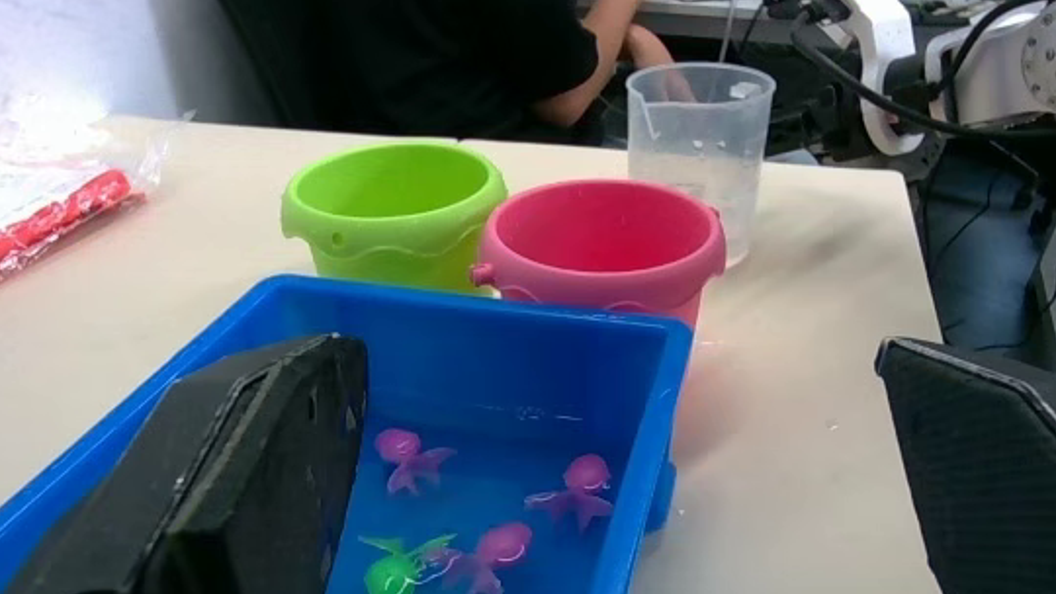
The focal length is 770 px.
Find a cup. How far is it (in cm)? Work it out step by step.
Position in the image: (701, 151)
Opposite edges: (626, 148), (759, 170)
Span in the image = √((759 - 626)² + (170 - 148)²) = 135 px
True span ≈ 8.2 cm
Depth = focal length × true span / span in the image = 770 × 8.2 / 135 = 46.8 cm
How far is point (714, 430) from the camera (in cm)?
37.9
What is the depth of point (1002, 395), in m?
0.073
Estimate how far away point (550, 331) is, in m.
0.314
